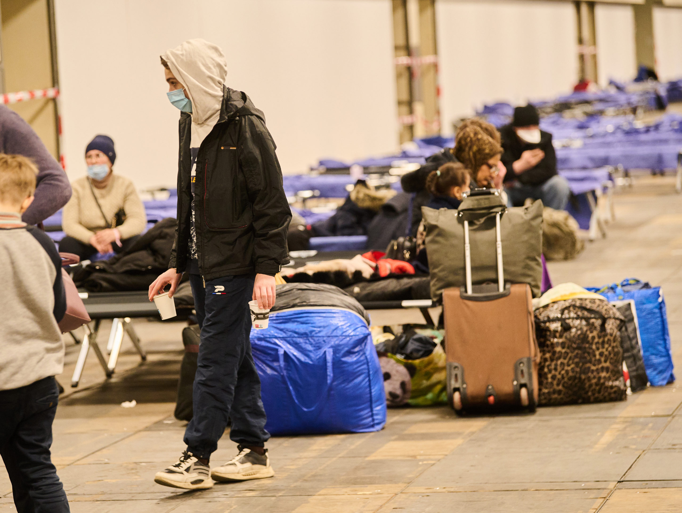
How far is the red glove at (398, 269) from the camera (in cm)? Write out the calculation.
Endpoints: (377, 270), (413, 267)
Real span ≈ 20.4 cm
Span in pixels = √((413 − 377)² + (270 − 267)²) = 36 px
Focal length ≈ 1980 px
Depth = focal length × real span / span in pixels = 1980 × 20.4 / 36 = 1122.0 cm
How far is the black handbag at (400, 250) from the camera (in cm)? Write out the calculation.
Endpoints: (385, 251), (415, 251)
Real span ≈ 17.3 cm
Span in pixels = 415 − 385 = 30 px
Depth = focal length × real span / span in pixels = 1980 × 17.3 / 30 = 1141.8 cm
